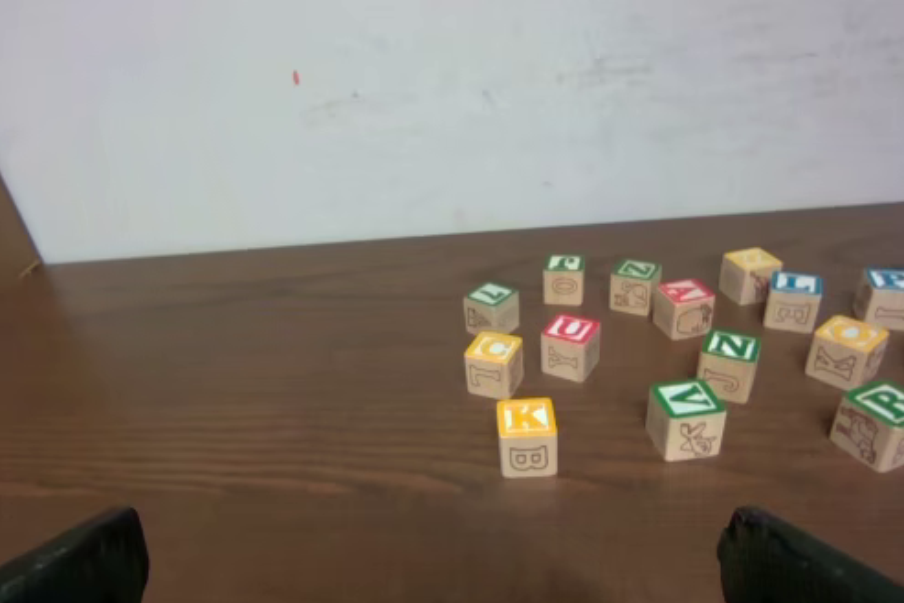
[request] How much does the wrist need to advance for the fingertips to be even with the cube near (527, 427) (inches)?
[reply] 7.3 inches
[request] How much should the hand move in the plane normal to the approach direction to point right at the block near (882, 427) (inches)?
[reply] 8.7 inches right / 3.8 inches down
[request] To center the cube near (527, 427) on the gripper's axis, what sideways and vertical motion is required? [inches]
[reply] 2.0 inches right / 4.3 inches down
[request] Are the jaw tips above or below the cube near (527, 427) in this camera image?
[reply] below
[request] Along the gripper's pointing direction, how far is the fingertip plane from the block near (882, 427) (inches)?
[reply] 6.5 inches
